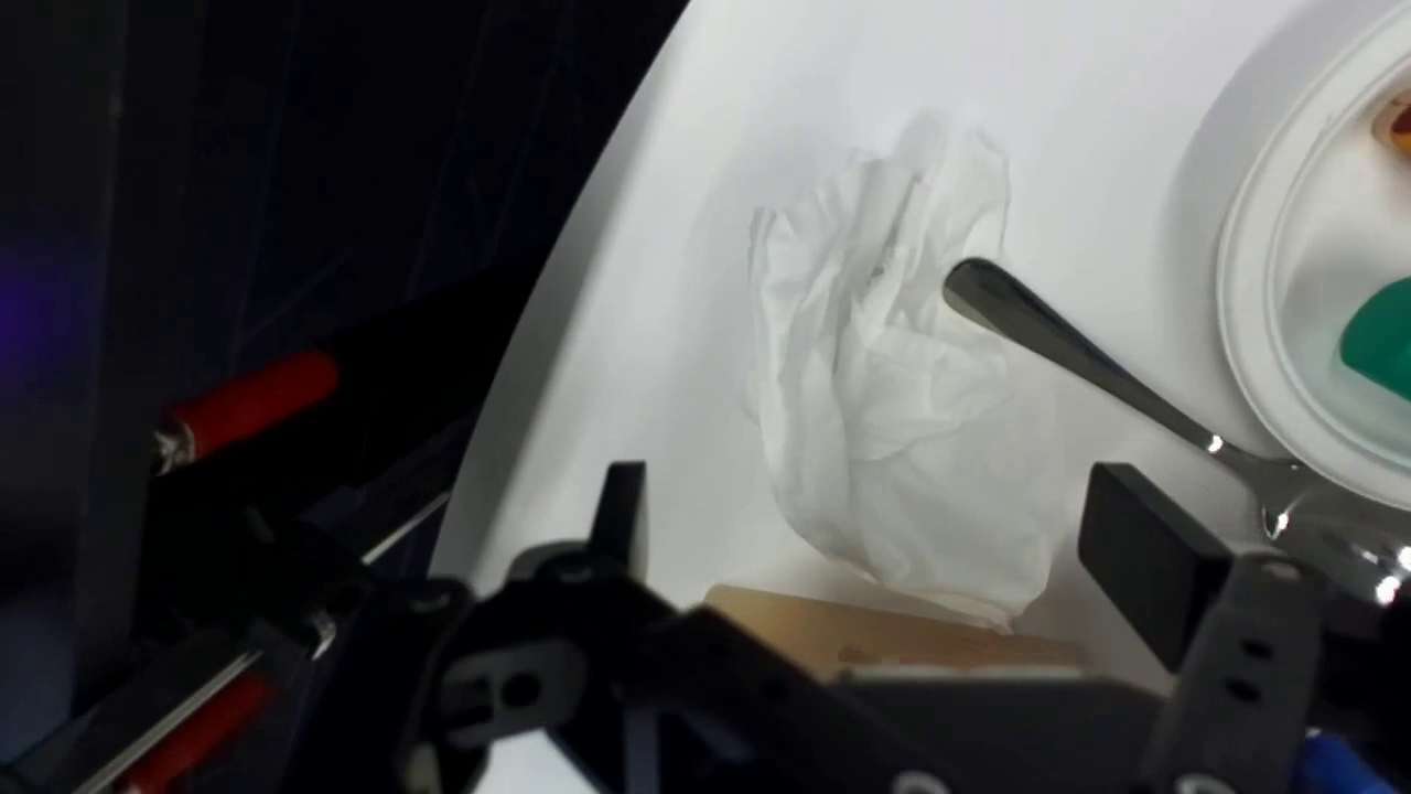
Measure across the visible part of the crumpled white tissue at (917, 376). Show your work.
Real span ≈ 8.2 cm
Edge pixels: (750, 406), (1009, 361)
Apparent span = √((1009 − 750)² + (406 − 361)²) = 263 px
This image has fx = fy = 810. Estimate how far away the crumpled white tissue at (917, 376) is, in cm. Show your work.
Depth = focal length × real span ÷ apparent span = 810 × 8.2 ÷ 263 = 25.3 cm
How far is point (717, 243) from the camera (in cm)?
27.0
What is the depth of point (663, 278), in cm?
28.0
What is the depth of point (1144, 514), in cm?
13.9
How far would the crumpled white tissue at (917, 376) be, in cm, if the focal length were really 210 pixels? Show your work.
Depth = focal length × real span ÷ apparent span = 210 × 8.2 ÷ 263 = 6.5 cm
